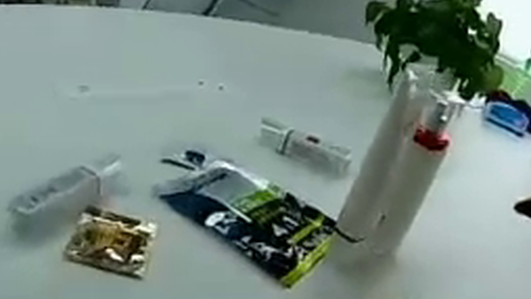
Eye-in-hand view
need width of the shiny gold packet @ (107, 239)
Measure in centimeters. 6.3 centimeters
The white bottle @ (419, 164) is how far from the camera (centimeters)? 36.4 centimeters
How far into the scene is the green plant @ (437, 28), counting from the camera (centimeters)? 91.3 centimeters
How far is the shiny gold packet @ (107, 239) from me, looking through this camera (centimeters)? 33.9 centimeters
